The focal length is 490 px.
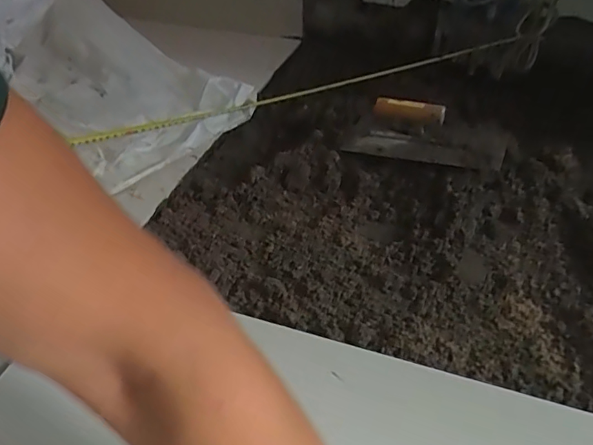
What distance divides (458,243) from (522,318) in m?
0.119

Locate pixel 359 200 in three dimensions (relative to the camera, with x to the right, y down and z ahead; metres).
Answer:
(0.092, -0.032, 0.712)

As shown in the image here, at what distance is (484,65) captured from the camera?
36.14 inches

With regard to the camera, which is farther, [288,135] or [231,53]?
[231,53]

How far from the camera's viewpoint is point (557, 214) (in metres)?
0.644

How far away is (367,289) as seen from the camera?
0.589m

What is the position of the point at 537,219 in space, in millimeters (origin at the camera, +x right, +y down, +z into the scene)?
(319, -3, 643)

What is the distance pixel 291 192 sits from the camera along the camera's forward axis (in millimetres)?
727

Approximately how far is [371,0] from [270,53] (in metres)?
0.257

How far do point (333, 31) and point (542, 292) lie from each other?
2.420 ft

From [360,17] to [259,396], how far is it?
965mm

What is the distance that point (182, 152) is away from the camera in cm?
75.9

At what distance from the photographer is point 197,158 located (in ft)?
2.521

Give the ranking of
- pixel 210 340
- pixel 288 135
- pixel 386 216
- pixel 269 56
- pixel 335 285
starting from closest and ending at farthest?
pixel 210 340, pixel 335 285, pixel 386 216, pixel 288 135, pixel 269 56

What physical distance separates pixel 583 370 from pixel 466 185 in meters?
0.262

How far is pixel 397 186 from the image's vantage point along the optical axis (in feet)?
2.303

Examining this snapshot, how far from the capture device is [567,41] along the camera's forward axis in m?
0.880

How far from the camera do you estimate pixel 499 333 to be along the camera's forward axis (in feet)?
1.812

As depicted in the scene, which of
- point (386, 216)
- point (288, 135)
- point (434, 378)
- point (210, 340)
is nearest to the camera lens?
point (210, 340)

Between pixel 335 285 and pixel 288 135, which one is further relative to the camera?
pixel 288 135

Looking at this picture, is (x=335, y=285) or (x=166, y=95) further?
(x=166, y=95)

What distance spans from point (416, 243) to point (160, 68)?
0.608m

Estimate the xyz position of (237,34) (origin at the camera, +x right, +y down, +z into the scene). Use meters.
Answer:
(-0.135, -0.431, 1.114)
